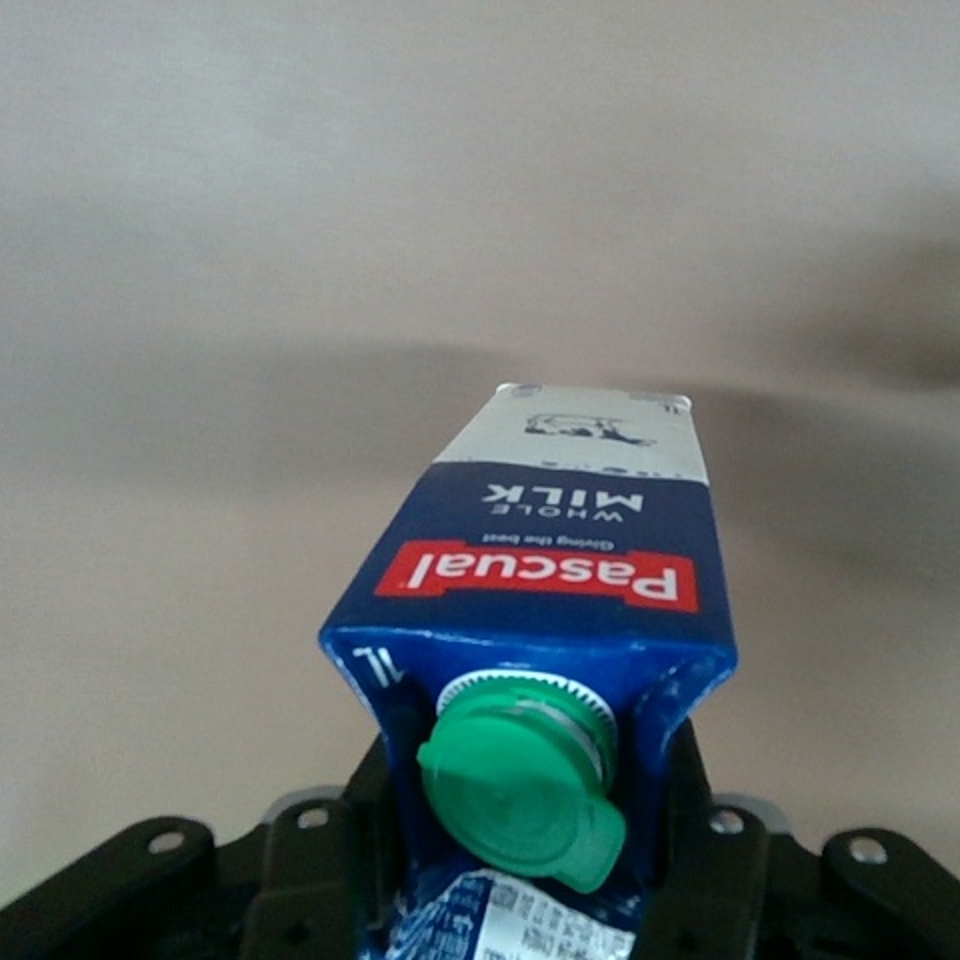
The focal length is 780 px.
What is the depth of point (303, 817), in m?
0.115
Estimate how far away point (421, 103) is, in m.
0.413
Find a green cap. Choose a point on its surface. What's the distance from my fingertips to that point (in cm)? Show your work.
Where the fingertips would meet: at (539, 781), depth: about 16.4 cm
Green cap: at (517, 759), depth: about 12.2 cm
Forward = object depth - fingertip depth = 12.2 - 16.4 = -4.2 cm
Right of the fingertips: about -0.1 cm
Down from the fingertips: about -2.0 cm
Straight-line distance = sqrt(forward^2 + right^2 + down^2) = sqrt((-4.2)^2 + (-0.1)^2 + (-2.0)^2) = 4.7 cm
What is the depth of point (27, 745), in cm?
54.9
